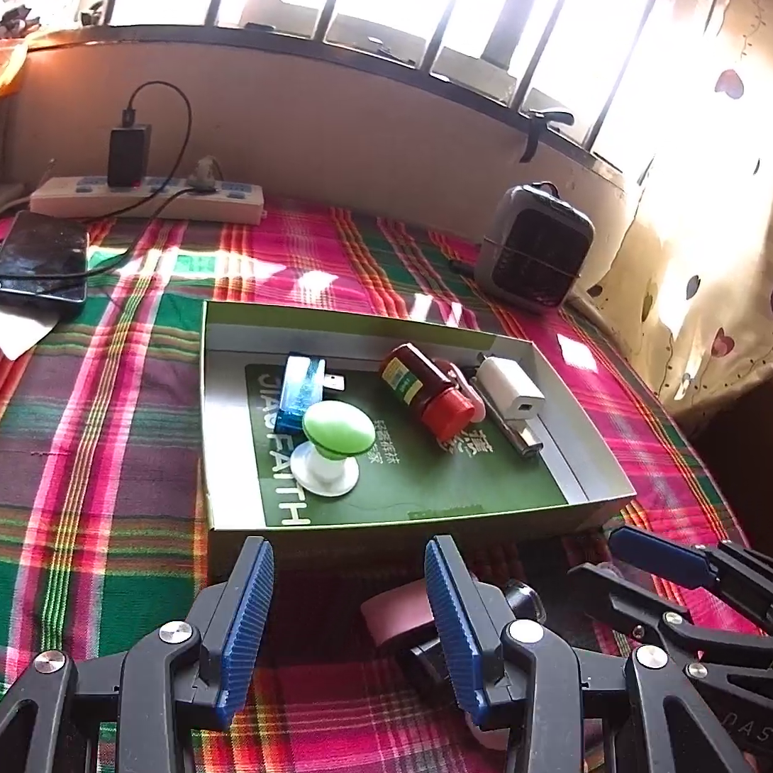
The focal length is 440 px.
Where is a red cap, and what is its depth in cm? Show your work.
Position in the image: (447, 415)
Opposite edges: (430, 430), (466, 398)
Apparent span = sqrt((466 - 430)^2 + (430 - 398)^2) = 48 px
Physical span: about 2.7 cm
Depth = focal length * physical span / apparent span = 440 * 2.7 / 48 = 24.8 cm
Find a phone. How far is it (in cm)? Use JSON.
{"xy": [41, 246], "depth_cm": 25.5}
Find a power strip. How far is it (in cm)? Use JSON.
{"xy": [64, 198], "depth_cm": 32.6}
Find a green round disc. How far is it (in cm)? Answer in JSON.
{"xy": [340, 431], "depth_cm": 19.1}
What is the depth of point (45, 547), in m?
0.146
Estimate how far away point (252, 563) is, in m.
0.103
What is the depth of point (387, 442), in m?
0.242
